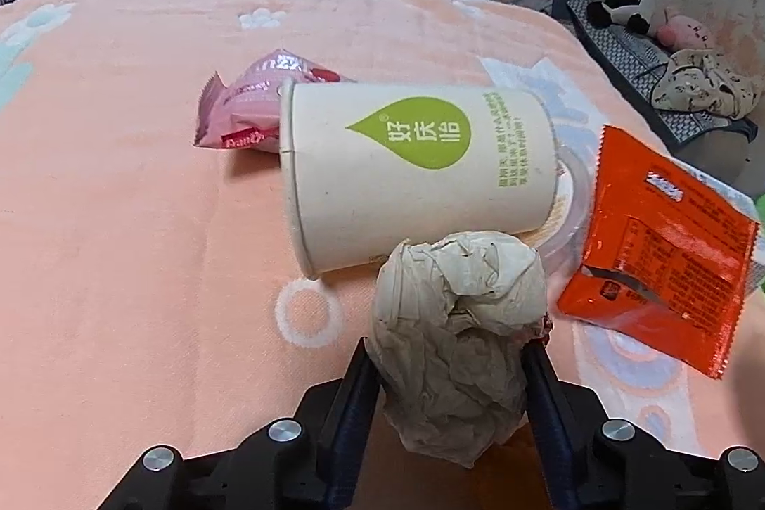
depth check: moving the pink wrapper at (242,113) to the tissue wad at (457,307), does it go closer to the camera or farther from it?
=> Closer.
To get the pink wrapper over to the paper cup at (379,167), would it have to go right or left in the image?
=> Right.
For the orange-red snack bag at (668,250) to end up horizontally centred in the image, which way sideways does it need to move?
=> Left.
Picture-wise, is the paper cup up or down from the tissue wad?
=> Up.
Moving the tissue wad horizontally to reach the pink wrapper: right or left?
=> Left.
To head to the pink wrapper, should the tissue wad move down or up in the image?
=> Up.
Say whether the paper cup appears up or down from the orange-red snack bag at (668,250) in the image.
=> Up.
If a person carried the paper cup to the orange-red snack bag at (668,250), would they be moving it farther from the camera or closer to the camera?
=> Farther.
